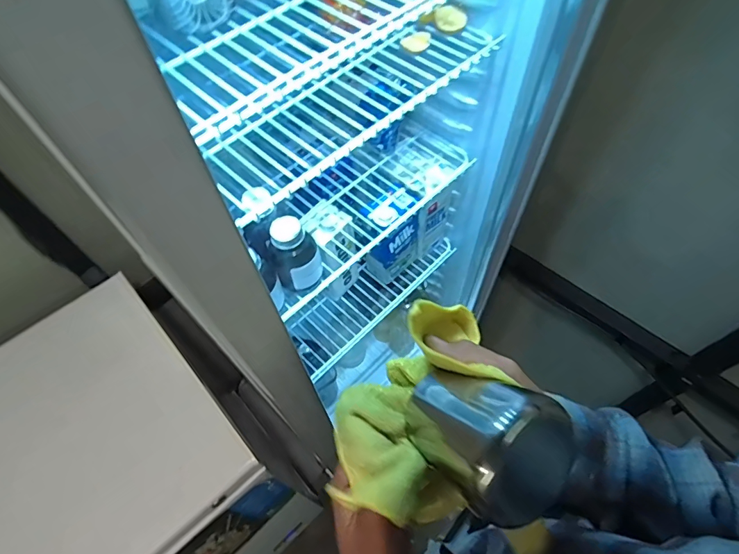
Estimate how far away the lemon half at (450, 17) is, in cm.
55.1
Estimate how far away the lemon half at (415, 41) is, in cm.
53.7
